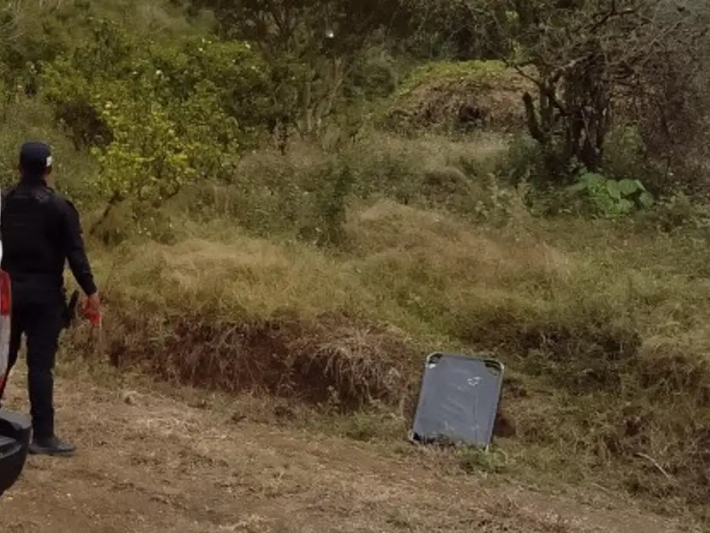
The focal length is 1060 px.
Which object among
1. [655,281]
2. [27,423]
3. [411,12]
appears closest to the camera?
[27,423]

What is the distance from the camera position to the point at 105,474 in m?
5.29

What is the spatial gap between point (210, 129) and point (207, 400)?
3.21 meters

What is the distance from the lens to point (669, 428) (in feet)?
19.8

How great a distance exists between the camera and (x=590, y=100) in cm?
1003

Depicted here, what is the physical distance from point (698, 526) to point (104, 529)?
9.80 feet

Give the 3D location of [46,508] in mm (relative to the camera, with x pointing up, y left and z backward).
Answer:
(-1098, 1402, -4850)

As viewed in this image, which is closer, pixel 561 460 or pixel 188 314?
pixel 561 460

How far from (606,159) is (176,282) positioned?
4.70m

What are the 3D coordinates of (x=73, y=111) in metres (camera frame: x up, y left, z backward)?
(1.49, 2.70, -10.25)

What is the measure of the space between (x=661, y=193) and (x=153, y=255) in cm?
467

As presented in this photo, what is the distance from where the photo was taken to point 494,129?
14.8 m

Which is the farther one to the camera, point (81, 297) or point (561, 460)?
point (81, 297)

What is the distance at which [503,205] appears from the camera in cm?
888

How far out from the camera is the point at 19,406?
628cm

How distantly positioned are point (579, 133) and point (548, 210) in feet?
4.60

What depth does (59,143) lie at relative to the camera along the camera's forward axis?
416 inches

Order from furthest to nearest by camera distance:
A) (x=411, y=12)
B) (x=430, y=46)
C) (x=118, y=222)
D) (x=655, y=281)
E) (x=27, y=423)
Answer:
(x=430, y=46), (x=411, y=12), (x=118, y=222), (x=655, y=281), (x=27, y=423)

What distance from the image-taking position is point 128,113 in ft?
29.0

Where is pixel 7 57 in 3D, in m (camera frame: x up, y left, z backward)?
(2.91, 4.83, -14.85)

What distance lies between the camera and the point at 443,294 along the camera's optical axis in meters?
7.43

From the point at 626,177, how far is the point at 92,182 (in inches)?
189

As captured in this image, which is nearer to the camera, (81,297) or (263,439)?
(263,439)
